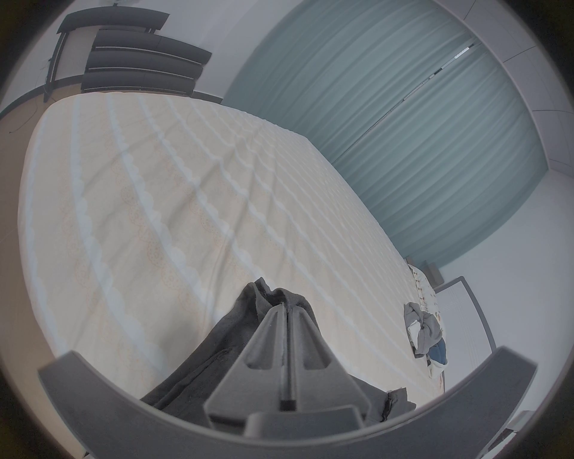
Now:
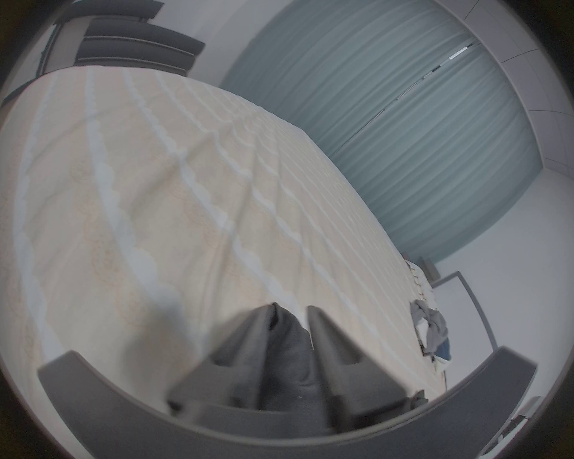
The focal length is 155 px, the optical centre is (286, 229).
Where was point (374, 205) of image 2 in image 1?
[377, 209]
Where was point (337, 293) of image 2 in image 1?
[314, 286]
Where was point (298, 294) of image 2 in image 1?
[278, 282]
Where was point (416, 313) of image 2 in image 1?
[408, 315]
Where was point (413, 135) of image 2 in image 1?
[415, 140]
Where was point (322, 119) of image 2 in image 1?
[326, 126]
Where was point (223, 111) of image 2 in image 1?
[228, 132]
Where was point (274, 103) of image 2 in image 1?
[280, 110]
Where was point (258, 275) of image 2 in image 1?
[248, 266]
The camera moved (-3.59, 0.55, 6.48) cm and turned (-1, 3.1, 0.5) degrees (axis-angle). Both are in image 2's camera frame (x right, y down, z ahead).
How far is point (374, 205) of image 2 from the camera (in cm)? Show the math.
Same point in image 1: (377, 209)
Lens distortion: too large to triangulate
Depth by eye: about 143.9 cm
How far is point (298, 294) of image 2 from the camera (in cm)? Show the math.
Same point in image 1: (278, 282)
Lens distortion: small
Without the rotation = (278, 282) rotated by (1, -3.1, -0.5) degrees = (270, 279)
Parallax in x = 270 - 298 = -28 px
Pixels from centre = 270 - 286 = -16 px
Depth = (focal length * move right - pixels from centre * move ahead) / parallax = (155 * (-3.59) - (-16) * 6.48) / (-28) = (-556.45 - (-103.68)) / (-28) = -452.77 / (-28) = 16.2 cm
